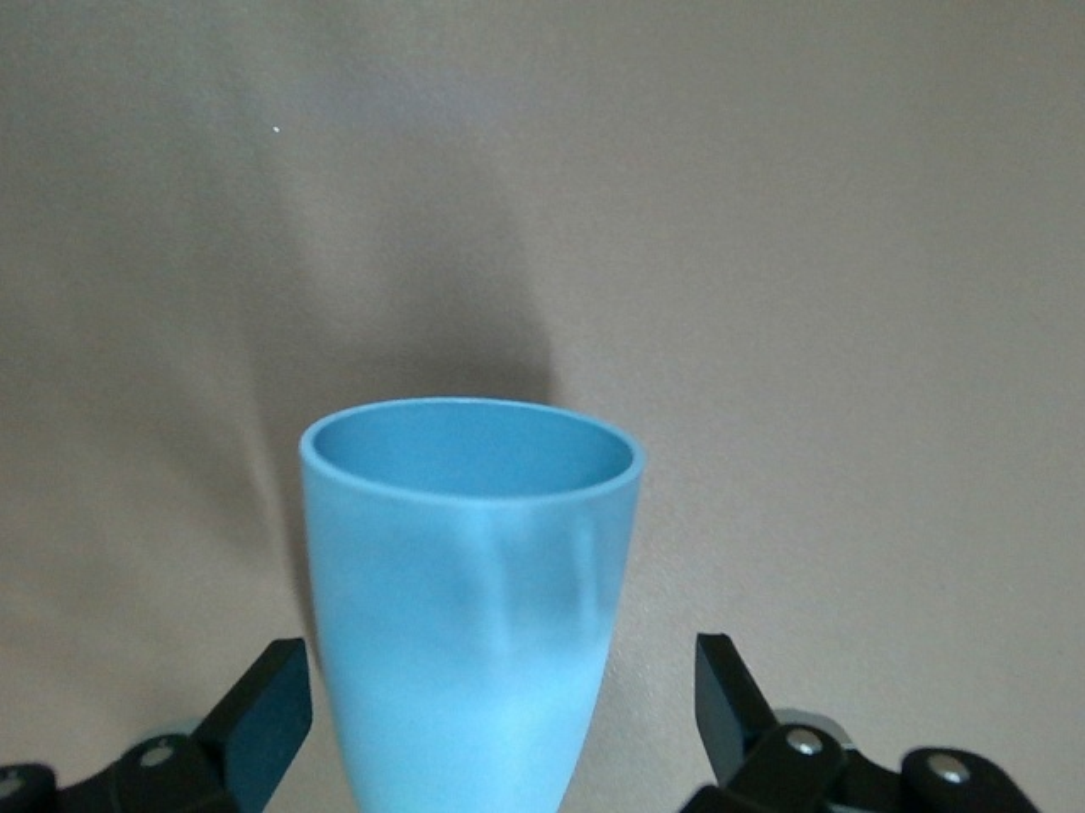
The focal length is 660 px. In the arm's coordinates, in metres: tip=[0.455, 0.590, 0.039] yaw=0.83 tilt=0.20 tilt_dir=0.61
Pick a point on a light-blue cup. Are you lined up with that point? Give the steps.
Light-blue cup: pixel (468, 520)
Where the gripper would land: (503, 647)
Gap right in the picture: about -0.010 m
Gap up in the picture: about 0.045 m
Picture right, in the arm's axes = (cos(yaw), sin(yaw)) = (cos(0.83), sin(0.83)) = (0.675, 0.738)
Picture up, in the arm's axes = (-sin(yaw), cos(yaw)) = (-0.738, 0.675)
Move = gap right * picture right + gap up * picture up = -0.010 * (0.675, 0.738) + 0.045 * (-0.738, 0.675) = (-0.040, 0.023) m
Target = tip + move = (0.455, 0.590) + (-0.040, 0.023) = (0.415, 0.613) m
Length of the move = sqrt((-0.040)^2 + 0.023^2) = 0.046 m
Lined up (within 0.02 m)? 0.046 >= 0.02, so no
